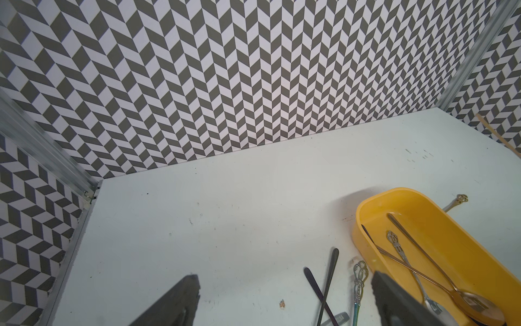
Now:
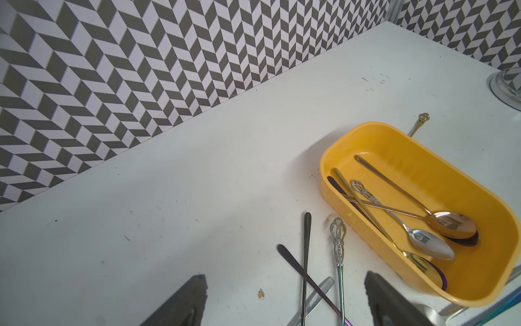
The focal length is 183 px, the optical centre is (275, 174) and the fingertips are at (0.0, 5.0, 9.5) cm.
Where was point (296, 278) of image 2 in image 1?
[316, 302]
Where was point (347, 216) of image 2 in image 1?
[372, 262]
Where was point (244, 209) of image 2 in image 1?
[282, 229]
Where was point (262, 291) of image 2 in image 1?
[283, 302]
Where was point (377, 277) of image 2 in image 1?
[385, 277]
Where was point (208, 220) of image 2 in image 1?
[252, 228]
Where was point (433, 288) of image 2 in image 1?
out of view
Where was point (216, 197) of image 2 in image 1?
[261, 211]
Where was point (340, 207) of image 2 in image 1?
[367, 252]
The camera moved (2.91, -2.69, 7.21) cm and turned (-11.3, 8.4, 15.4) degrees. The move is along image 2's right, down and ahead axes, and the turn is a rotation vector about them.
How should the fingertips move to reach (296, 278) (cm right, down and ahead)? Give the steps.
In image 1: (316, 302)
Lens distortion: small
Corrected for the turn = (316, 302) rotated by (11.3, -8.4, -15.4) degrees = (310, 242)
Disparity in y = 242 - 278 = -36 px
Pixels from centre = 242 - 174 = 68 px
Depth = (focal length * move down - pixels from centre * move ahead) / disparity = (183 * (-2.69) - 68 * 7.21) / (-36) = (-492.27 - 490.28) / (-36) = -982.55 / (-36) = 27.3 cm
Right of the camera ~ 3.1 cm
Down from the camera ~ 14.5 cm
From the fingertips = (right, down, depth) - fingertips = (3.1, 14.5, 27.3) - (0.0, 5.0, 9.5) = (3.1, 9.5, 17.8) cm
Between the fingers? no
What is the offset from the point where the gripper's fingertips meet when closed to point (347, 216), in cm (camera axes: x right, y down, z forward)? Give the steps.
In image 1: (372, 262)
Lens distortion: small, but non-square pixels can throw off triangulation
Estimated depth ~ 27.4 cm
Right of the camera ~ 10.8 cm
Down from the camera ~ 5.8 cm
From the fingertips = (right, down, depth) - fingertips = (10.8, 5.8, 27.4) - (0.0, 5.0, 9.5) = (10.8, 0.8, 17.9) cm
Between the fingers? no
